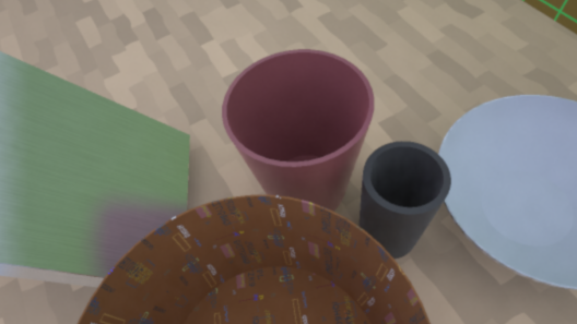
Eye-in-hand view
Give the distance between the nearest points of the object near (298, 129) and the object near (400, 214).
approximately 0.7 cm
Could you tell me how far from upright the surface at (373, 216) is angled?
approximately 2 deg
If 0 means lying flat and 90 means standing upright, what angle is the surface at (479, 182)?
approximately 31 deg
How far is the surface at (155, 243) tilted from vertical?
approximately 1 deg
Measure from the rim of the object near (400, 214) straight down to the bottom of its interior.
approximately 7.9 cm
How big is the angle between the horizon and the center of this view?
approximately 56 deg
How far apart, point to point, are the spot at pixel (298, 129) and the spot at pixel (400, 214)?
approximately 12.5 cm
